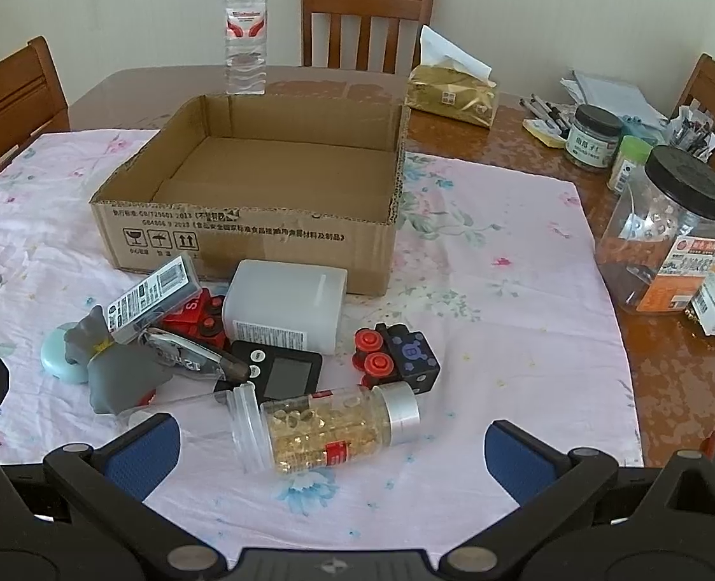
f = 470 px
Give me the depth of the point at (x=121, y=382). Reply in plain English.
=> It's roughly 27.9 cm from the lens.
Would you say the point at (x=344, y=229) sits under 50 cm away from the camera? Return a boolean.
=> true
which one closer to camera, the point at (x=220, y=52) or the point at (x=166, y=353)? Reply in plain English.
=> Closer: the point at (x=166, y=353)
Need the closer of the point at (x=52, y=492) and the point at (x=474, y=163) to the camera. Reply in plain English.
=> The point at (x=52, y=492) is the nearer one.
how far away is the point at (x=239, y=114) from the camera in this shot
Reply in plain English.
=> About 53.5 cm.
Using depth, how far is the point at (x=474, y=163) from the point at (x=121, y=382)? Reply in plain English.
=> Straight line: 47.0 cm.
